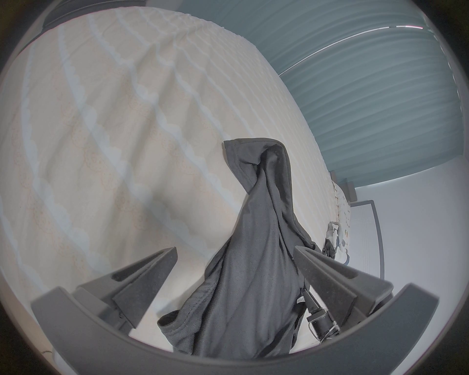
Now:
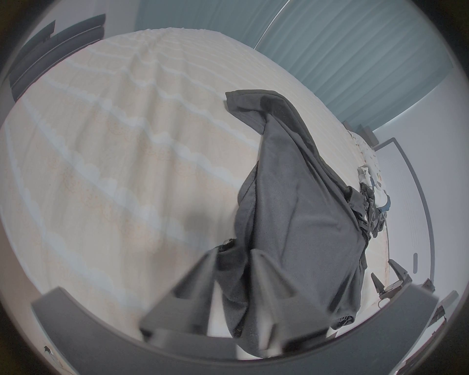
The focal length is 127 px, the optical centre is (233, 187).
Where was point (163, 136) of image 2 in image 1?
[145, 191]
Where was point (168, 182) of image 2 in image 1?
[143, 250]
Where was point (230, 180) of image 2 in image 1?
[203, 250]
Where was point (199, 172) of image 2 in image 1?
[175, 241]
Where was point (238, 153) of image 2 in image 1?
[220, 220]
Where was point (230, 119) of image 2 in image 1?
[225, 174]
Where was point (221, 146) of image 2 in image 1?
[205, 210]
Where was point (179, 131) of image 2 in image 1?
[164, 186]
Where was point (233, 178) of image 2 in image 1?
[207, 248]
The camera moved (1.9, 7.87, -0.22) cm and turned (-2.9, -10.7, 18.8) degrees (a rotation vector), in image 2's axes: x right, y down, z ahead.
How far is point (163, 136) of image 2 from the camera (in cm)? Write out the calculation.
Same point in image 1: (145, 191)
Lens distortion: too large to triangulate
Depth: about 12.4 cm
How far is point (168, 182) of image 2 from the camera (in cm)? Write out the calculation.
Same point in image 1: (143, 250)
Lens distortion: too large to triangulate
Depth: about 11.2 cm
